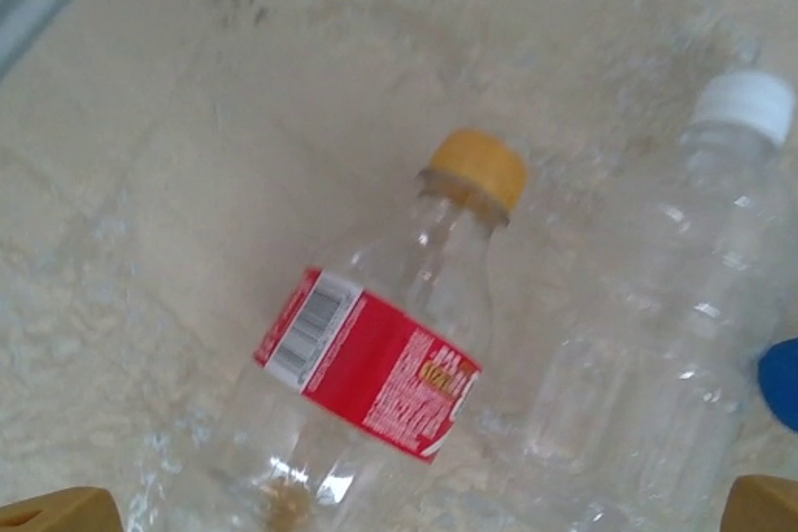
If the white cap @ x=752, y=98 stays put, which way does the red label @ x=343, y=346 go to reach it, right or left? Format: JSON
=> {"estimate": "right"}
Considering only the image's vertical axis, to reach the red label @ x=343, y=346, which way does the white cap @ x=752, y=98 need to move? Format: JSON
=> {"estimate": "down"}
Is the red label @ x=343, y=346 too wide for a parallel gripper with a 20 millimeters stroke? Format: JSON
=> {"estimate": true}
